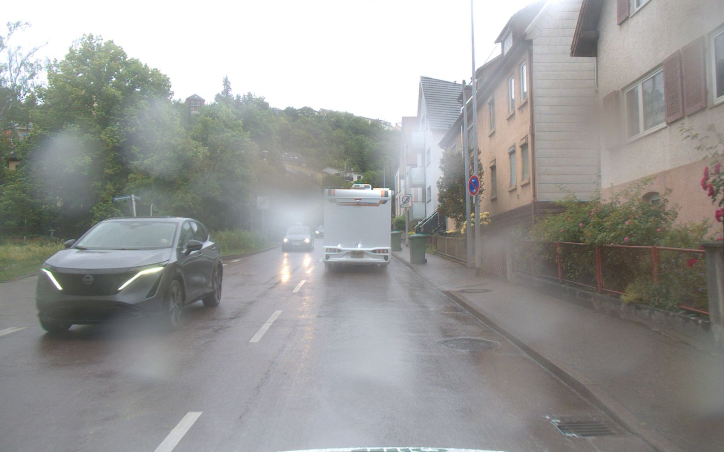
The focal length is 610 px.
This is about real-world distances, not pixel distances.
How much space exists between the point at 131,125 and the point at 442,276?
27.4 metres

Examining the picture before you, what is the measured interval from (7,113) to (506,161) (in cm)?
3581

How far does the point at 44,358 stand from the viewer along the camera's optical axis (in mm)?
6997

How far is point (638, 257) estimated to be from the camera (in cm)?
903

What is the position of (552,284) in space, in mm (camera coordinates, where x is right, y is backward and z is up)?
(3609, -11865, -1148)

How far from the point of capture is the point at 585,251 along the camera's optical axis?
10.8m

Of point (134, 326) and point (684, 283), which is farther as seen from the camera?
point (134, 326)

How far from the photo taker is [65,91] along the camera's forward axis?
37789mm

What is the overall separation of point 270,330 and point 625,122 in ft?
32.5

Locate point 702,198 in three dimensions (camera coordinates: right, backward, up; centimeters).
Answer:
(610, -1109, 41)

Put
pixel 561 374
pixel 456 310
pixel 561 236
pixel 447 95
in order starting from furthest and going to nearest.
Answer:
pixel 447 95
pixel 561 236
pixel 456 310
pixel 561 374

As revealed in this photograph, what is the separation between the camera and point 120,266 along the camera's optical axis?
8.55 metres

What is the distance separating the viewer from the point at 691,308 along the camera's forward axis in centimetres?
735

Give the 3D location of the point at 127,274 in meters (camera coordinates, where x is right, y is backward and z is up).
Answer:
(-3.36, -8.51, -0.69)

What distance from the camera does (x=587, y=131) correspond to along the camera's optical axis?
20755 millimetres

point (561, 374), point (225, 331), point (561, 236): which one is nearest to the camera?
point (561, 374)

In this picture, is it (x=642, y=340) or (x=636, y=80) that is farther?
(x=636, y=80)

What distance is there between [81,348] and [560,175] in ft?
54.1

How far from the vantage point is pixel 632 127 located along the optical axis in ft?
48.1

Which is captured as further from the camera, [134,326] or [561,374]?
[134,326]

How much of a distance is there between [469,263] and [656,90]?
29.0 feet

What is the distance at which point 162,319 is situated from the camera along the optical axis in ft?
31.7

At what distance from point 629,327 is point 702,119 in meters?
5.16
